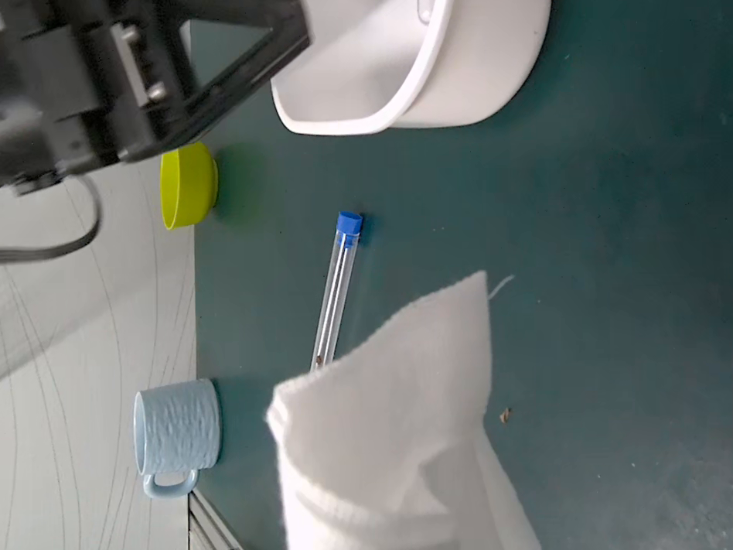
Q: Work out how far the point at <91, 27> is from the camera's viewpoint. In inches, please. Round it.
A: ~7 inches.
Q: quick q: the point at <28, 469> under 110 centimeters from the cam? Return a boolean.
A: True
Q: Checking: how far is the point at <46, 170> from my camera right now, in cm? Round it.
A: ~21 centimeters.
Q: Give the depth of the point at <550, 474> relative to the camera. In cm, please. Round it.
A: ~22 centimeters.
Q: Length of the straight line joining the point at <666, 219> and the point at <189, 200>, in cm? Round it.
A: ~53 centimeters.
